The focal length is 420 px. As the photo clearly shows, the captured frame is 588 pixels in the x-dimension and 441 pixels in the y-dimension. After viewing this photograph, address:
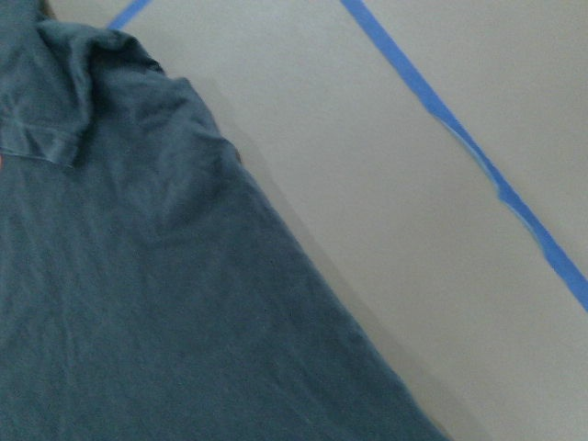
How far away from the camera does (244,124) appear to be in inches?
10.96

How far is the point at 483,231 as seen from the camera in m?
0.24

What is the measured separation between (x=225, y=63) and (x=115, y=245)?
0.477 feet

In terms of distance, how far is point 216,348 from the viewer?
0.27 metres

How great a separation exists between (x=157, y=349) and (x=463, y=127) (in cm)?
23.8

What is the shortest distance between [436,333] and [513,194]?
89 mm

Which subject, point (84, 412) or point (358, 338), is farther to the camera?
point (84, 412)

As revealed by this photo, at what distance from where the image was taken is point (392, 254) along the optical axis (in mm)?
252

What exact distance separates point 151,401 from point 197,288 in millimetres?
82

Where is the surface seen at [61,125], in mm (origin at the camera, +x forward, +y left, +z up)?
(298, 164, 66)

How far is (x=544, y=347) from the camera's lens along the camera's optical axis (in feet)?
0.76

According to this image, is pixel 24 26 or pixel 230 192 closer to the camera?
pixel 230 192

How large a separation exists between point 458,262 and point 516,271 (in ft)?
0.10

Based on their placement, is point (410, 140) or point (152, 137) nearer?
point (410, 140)

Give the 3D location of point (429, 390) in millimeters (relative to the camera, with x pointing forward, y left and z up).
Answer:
(245, -77, -99)

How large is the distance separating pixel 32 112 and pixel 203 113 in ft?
0.42

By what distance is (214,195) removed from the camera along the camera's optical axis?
0.908ft

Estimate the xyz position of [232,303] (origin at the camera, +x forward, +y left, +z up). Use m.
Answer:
(0.272, 0.040, -0.054)

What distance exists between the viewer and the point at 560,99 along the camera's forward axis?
0.23 m

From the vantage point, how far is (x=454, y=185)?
245 mm

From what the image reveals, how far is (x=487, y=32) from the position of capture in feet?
0.80
